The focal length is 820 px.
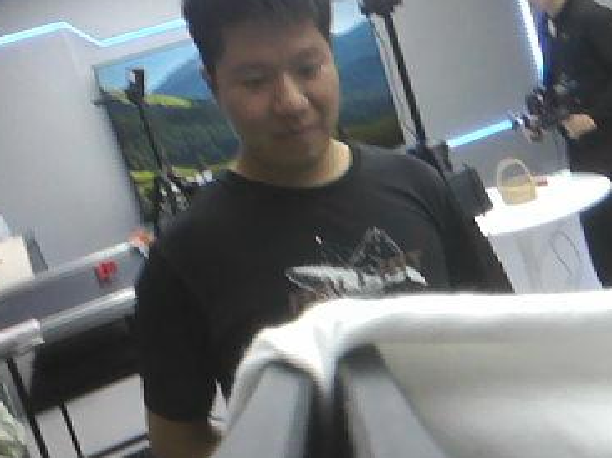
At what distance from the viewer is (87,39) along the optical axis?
441.8cm

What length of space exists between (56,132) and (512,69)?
2.749 m

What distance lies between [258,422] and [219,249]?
0.814 metres

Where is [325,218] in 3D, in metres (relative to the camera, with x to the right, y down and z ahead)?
(0.022, -0.012, 0.924)

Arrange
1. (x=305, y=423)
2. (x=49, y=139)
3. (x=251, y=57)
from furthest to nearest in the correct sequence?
1. (x=49, y=139)
2. (x=251, y=57)
3. (x=305, y=423)

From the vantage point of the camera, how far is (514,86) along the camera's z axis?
5107 millimetres

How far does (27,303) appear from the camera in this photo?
2.867 meters

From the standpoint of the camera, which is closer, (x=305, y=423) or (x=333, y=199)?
(x=305, y=423)

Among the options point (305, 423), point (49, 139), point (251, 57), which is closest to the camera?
point (305, 423)

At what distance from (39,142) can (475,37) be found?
2.642m

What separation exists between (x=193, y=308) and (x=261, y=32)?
306 millimetres

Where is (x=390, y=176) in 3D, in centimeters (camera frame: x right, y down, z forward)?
(10.2, -6.4, 98.8)

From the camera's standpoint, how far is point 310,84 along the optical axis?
0.878 metres

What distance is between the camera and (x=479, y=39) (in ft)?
16.552

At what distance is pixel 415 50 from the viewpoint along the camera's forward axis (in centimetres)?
495.2

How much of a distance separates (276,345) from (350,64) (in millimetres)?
4287

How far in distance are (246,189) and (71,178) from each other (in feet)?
12.182

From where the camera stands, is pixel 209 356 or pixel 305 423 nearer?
pixel 305 423

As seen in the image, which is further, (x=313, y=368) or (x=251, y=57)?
(x=251, y=57)

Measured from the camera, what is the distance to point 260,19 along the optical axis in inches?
32.82

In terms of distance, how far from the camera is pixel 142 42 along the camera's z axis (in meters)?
4.472

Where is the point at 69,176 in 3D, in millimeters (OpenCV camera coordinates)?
(-1263, -284, 4439)

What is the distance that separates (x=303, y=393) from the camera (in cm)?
10.1
